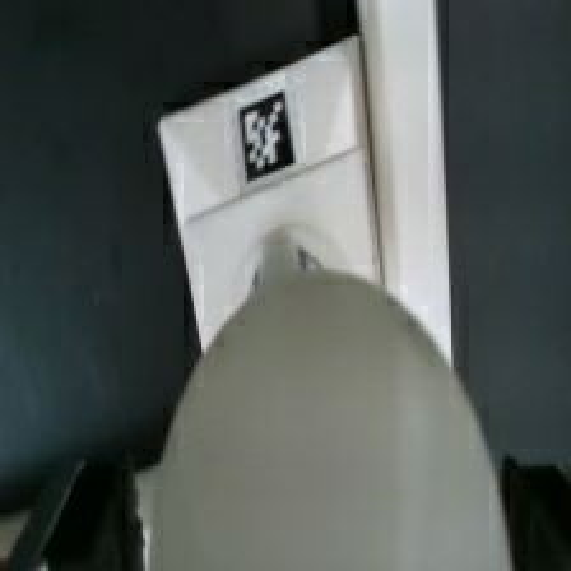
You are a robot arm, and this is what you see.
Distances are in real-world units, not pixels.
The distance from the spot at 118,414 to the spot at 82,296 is 4 cm.
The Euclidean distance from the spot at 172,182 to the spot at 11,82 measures 7 cm.
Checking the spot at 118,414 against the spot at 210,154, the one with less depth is the spot at 210,154.
